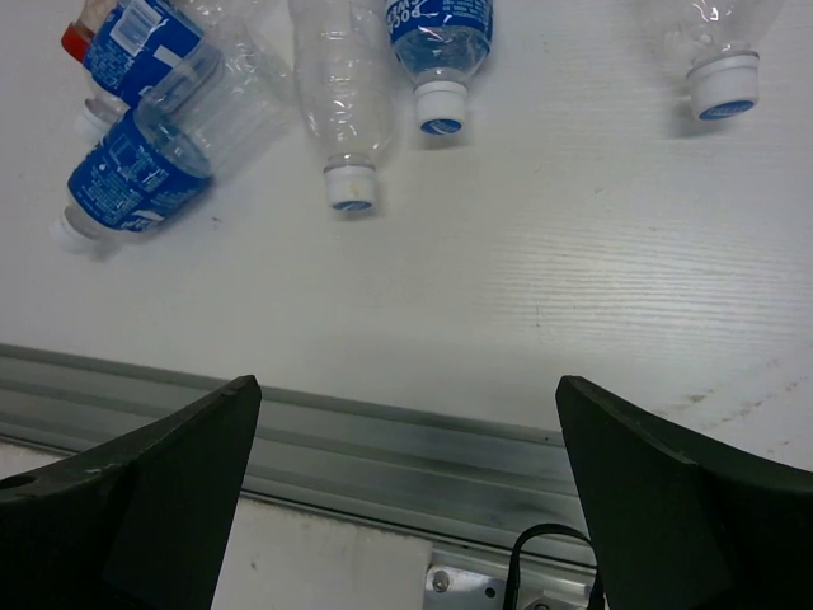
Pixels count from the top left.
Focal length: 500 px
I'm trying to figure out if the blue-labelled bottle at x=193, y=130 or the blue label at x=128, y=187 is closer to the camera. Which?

blue label

